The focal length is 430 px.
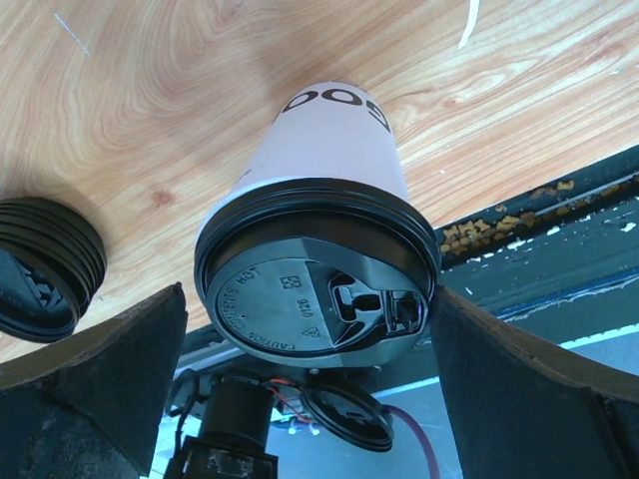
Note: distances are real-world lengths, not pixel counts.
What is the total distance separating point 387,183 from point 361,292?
0.04 m

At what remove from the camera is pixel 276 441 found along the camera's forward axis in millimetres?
513

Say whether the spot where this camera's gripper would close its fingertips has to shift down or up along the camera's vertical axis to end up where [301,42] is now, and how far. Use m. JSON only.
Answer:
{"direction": "up", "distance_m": 0.115}

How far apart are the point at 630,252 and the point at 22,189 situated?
406mm

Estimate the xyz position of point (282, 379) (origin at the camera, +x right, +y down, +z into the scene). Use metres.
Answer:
(-0.036, 0.135, 0.413)

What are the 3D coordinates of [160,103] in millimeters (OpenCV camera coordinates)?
(-89, -76, 239)

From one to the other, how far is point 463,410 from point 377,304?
44mm

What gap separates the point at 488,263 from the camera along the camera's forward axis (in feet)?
0.97

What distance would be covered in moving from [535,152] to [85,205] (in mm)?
287

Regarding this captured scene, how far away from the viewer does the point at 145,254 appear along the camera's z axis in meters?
0.32

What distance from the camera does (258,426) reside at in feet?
1.24

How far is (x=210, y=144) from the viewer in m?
0.25

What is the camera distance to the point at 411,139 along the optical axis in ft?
0.79

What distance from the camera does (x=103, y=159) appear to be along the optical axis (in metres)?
0.27

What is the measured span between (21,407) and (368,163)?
117 millimetres

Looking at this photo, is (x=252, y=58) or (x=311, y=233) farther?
(x=252, y=58)

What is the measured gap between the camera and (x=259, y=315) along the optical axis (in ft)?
0.51

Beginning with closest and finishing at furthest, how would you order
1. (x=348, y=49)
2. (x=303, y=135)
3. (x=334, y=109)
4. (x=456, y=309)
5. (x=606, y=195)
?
(x=456, y=309) < (x=303, y=135) < (x=334, y=109) < (x=348, y=49) < (x=606, y=195)

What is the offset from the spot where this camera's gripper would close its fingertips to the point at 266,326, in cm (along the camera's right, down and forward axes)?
(-1.6, 1.4, 1.2)

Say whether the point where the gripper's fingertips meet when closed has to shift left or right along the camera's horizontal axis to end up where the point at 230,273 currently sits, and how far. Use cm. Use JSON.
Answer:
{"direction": "left", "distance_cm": 2.5}

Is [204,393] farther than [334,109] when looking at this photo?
Yes

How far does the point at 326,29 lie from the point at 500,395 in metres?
0.18

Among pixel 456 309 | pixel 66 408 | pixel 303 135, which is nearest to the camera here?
pixel 66 408

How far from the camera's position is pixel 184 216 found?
0.962 ft

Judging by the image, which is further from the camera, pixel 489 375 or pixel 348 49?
pixel 348 49

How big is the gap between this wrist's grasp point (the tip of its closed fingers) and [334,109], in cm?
8.5

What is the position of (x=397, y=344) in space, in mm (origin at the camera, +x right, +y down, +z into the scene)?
(28, 38, 158)
